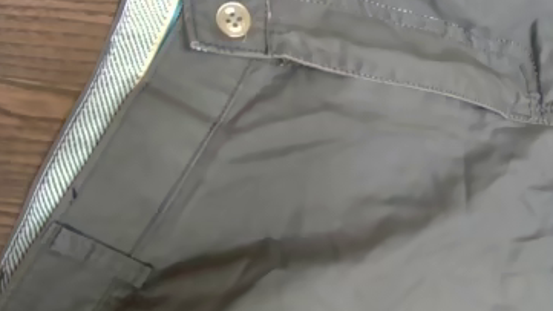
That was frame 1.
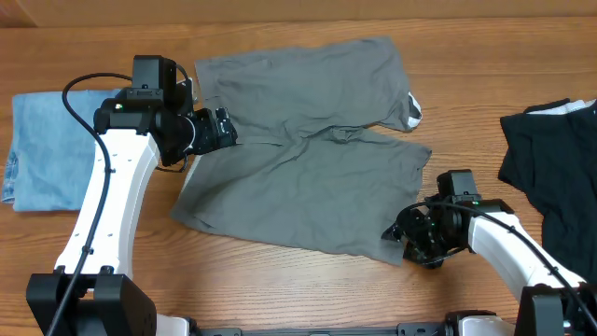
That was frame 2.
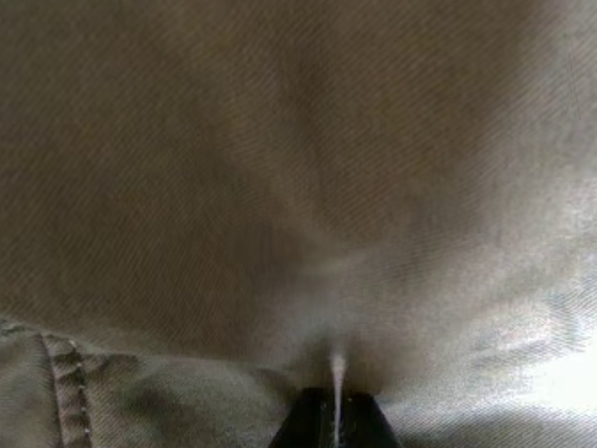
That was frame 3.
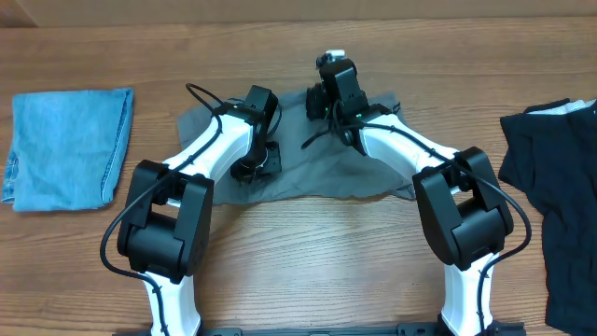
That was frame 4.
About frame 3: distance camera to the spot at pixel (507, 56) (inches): 2.9
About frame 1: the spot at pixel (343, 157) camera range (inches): 10.0
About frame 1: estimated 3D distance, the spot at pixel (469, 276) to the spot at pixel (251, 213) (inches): 5.2
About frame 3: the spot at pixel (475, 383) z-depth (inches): 3.6
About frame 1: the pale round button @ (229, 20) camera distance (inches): 9.4
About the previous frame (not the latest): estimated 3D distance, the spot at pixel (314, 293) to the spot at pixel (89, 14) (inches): 2.0
